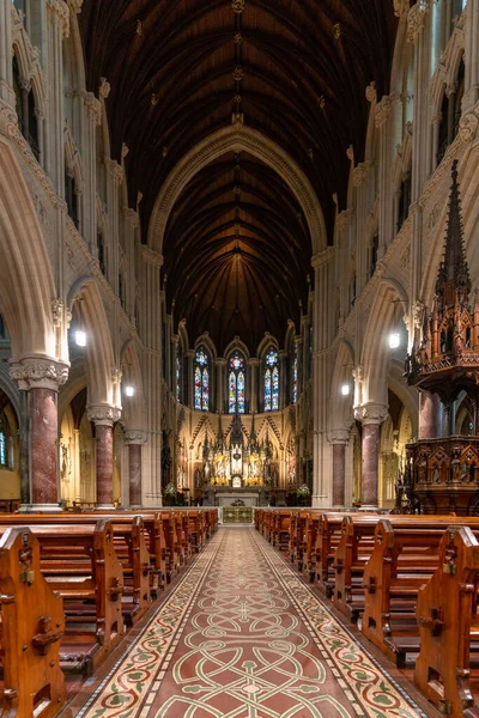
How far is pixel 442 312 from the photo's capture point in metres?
9.32

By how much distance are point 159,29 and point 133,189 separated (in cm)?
625

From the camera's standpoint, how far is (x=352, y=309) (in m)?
20.1

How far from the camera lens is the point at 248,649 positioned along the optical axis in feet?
14.9

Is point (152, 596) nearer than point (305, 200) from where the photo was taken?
Yes

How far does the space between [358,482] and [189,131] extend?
21405 millimetres

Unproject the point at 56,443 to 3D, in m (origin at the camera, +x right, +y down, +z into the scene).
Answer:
(-4.06, 1.88, 11.51)

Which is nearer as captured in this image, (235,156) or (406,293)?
(406,293)

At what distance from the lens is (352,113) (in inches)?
782

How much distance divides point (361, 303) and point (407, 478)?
28.7 feet

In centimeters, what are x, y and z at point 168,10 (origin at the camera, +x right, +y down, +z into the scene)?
(-268, -1313, 1948)

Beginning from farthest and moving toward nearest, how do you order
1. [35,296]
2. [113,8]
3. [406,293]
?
[113,8] → [406,293] → [35,296]

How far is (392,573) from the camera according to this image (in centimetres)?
436

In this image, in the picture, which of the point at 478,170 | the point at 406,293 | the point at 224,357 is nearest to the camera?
the point at 478,170

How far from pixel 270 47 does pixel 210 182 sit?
9874mm

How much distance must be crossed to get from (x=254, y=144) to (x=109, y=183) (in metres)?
11.1

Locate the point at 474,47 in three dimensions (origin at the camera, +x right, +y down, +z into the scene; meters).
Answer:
(4.23, -5.61, 9.30)

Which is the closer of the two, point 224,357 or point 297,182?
point 297,182

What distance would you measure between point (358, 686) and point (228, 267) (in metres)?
40.2

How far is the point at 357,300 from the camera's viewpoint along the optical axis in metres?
19.0

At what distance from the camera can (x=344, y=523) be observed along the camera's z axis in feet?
18.4

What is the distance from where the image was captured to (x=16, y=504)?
21.8 meters

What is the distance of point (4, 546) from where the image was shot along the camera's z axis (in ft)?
8.67
